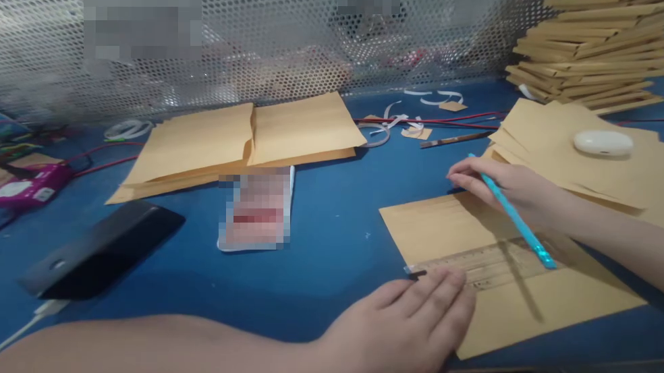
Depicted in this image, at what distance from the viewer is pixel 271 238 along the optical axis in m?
0.291

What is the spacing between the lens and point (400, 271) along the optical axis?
234mm

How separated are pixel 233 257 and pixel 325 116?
364 millimetres

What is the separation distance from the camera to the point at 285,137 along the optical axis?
41.9 cm

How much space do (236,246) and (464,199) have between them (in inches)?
11.52

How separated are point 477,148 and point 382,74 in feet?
1.182

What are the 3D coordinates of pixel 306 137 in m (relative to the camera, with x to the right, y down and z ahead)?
(-0.047, -0.124, 0.407)

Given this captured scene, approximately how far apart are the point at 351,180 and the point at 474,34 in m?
0.583

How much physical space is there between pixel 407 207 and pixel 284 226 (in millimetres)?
159

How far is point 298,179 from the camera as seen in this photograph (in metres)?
0.354

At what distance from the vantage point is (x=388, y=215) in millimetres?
272

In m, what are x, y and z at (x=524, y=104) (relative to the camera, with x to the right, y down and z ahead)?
(0.326, -0.185, 0.327)

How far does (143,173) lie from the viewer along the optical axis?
0.402 metres

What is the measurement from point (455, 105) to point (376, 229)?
38.6cm

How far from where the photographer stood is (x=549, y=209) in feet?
0.614

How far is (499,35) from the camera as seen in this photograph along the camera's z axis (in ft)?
1.490

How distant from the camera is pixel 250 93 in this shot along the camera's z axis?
1.801 feet

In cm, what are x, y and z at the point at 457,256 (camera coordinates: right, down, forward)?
(13.2, 9.9, 23.1)
